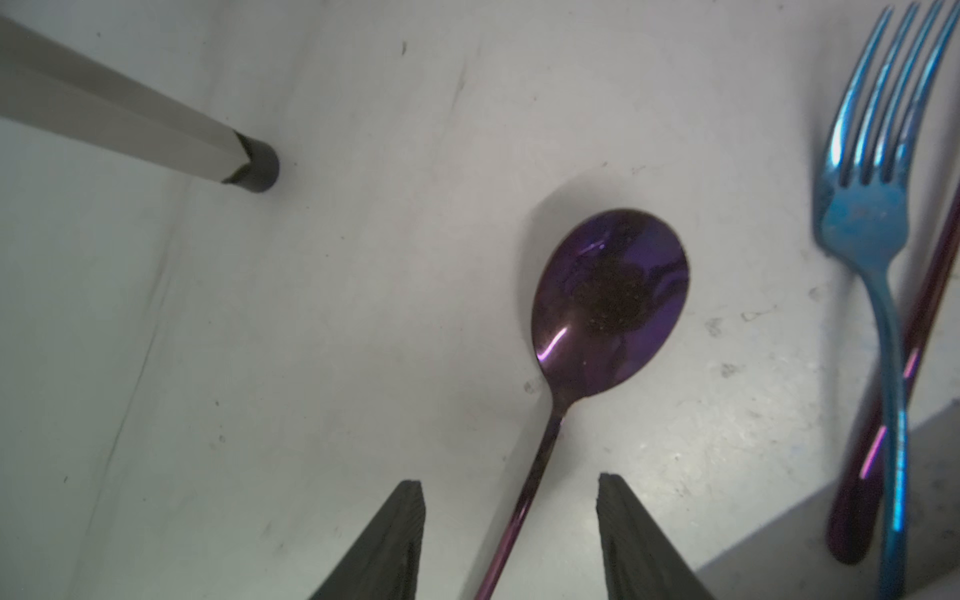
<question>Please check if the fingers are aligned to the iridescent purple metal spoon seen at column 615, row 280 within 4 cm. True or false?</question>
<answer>False</answer>
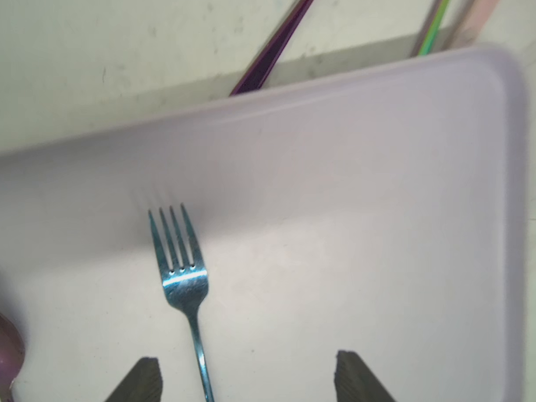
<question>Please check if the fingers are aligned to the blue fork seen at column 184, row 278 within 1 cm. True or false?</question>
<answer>False</answer>
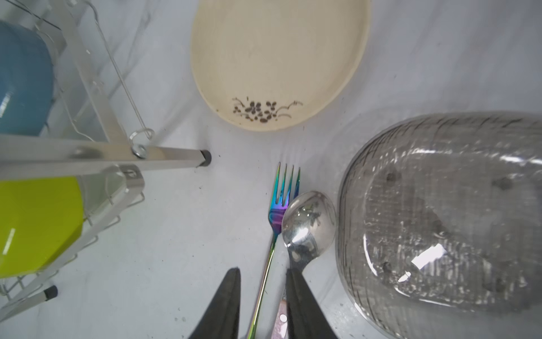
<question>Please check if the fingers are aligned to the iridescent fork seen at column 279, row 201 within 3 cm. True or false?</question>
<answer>True</answer>
